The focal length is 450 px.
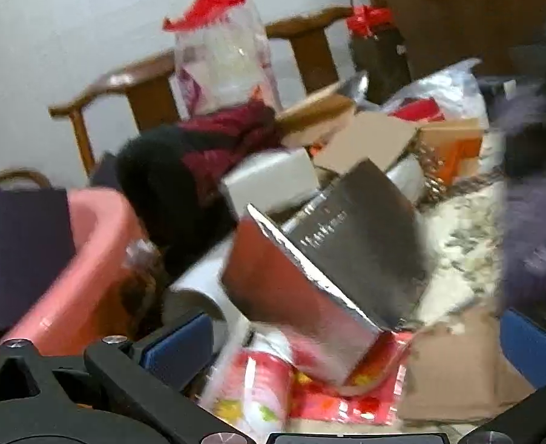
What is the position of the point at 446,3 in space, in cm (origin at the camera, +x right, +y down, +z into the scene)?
(42.9, -56.5, 100.5)

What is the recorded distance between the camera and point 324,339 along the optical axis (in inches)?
7.39

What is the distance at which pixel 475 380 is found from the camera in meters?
0.17

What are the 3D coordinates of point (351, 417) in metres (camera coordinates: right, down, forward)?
(0.031, 0.084, 0.179)

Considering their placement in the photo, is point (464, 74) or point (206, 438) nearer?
point (206, 438)

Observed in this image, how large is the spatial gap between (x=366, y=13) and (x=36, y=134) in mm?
1186

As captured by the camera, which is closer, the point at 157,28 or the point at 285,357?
the point at 285,357

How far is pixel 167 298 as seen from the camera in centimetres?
22.6

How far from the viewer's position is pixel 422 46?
1.22m

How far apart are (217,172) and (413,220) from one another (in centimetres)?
12.9

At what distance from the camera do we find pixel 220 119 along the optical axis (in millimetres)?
323

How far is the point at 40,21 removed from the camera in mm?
1158

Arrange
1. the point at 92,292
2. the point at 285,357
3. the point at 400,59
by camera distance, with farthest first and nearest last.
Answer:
the point at 400,59, the point at 285,357, the point at 92,292

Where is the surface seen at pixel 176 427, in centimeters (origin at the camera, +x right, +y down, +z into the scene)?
(-1.7, 3.3, 6.8)

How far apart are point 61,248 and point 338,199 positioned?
151mm

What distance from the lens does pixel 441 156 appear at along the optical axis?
1.116 ft

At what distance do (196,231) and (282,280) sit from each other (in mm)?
100

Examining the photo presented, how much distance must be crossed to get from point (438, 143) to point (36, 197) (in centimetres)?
29.0

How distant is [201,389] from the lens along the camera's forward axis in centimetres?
19.9

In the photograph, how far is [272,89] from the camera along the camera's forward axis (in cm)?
48.9

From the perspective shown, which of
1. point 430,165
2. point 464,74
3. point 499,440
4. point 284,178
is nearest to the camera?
point 499,440

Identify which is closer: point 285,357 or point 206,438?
point 206,438

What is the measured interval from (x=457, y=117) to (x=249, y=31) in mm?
236
